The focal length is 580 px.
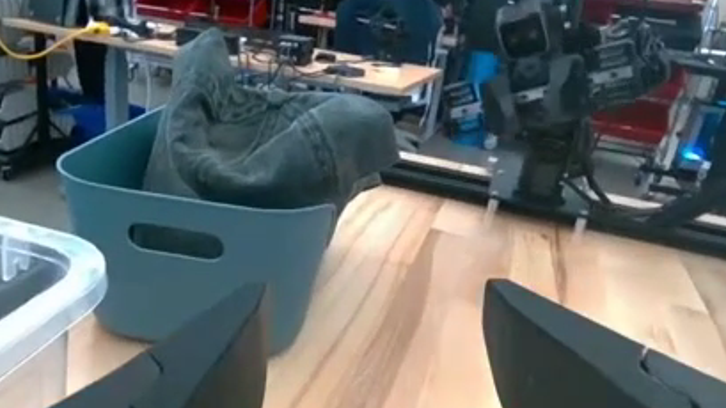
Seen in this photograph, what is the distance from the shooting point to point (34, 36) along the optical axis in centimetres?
254.7

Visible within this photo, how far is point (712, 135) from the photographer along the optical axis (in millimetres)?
3031

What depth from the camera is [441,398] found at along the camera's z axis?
382 mm

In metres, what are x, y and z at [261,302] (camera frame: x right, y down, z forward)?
(-0.017, 0.017, 0.097)

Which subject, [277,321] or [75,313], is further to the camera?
[277,321]

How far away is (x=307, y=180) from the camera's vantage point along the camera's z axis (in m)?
0.377

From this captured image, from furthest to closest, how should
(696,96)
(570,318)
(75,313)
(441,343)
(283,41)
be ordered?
(696,96), (283,41), (441,343), (75,313), (570,318)

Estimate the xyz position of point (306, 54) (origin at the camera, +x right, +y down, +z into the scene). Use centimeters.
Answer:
(-21.2, -55.1, 211.0)

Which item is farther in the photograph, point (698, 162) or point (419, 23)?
point (698, 162)

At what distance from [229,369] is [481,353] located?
0.389 meters

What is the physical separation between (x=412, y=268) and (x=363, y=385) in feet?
0.620

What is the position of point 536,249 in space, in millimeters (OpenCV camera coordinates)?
(191, 50, 648)

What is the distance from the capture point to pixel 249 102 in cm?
44.2

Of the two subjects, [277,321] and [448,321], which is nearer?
[277,321]

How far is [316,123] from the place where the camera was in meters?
0.384

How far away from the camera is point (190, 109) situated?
0.415 m

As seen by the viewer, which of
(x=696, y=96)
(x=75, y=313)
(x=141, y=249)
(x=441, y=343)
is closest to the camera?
(x=75, y=313)

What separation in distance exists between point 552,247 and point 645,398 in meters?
0.624

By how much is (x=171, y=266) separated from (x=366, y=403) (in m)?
0.152

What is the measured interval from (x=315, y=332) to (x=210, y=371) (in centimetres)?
37.2

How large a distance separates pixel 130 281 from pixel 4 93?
9.093ft

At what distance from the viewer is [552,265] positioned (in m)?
0.612

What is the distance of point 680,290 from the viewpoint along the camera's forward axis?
600 mm
